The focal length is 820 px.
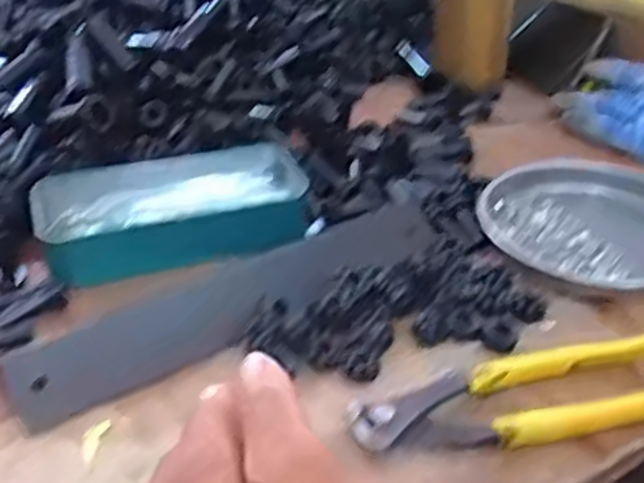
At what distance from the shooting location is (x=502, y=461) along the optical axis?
14.31 inches

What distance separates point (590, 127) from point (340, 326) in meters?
0.293

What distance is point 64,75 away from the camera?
56.8 centimetres

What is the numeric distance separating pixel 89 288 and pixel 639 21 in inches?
18.58

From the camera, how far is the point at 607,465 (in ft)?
1.191

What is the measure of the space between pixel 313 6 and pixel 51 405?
0.432 m

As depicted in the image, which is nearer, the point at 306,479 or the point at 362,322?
the point at 306,479

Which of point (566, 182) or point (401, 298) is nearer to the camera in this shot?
point (401, 298)

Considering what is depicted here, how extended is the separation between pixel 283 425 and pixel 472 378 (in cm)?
19.9

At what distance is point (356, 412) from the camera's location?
0.368 metres

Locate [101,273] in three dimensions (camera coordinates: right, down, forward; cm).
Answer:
(-12.3, 1.8, 45.5)

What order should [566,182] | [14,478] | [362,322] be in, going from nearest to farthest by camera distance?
[14,478] < [362,322] < [566,182]

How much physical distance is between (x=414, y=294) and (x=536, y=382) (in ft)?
0.257

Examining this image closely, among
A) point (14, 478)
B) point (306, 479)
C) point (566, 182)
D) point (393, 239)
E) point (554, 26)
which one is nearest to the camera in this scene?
point (306, 479)

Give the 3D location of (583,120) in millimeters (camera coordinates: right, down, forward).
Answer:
(191, -88, 604)

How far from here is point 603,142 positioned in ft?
1.981

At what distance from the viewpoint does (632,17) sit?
65.3 centimetres

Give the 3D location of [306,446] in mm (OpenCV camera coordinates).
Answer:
(-4, 51, 204)

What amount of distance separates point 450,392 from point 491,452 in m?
0.034

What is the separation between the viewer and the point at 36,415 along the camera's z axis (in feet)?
1.238

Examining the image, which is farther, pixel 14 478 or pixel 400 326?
pixel 400 326

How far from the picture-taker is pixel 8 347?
0.400 metres

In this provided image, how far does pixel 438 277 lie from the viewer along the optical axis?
443 mm
